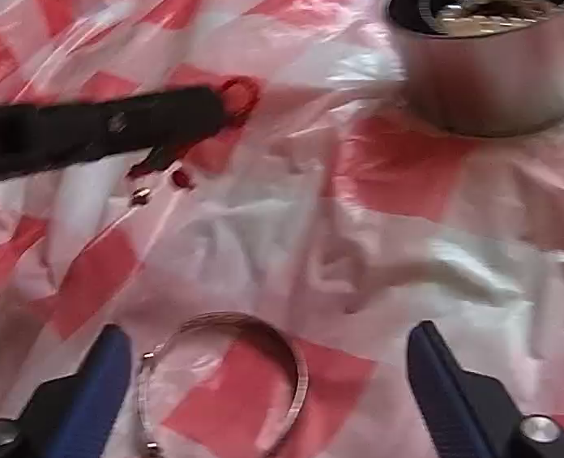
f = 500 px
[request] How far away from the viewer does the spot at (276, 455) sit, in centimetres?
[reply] Looks like 14.2cm.
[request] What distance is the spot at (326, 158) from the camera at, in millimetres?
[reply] 209mm.
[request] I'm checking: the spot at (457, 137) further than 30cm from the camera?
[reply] no
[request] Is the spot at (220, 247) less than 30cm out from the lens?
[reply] yes
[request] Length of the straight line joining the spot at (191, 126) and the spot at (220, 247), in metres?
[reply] Close to 0.058m.
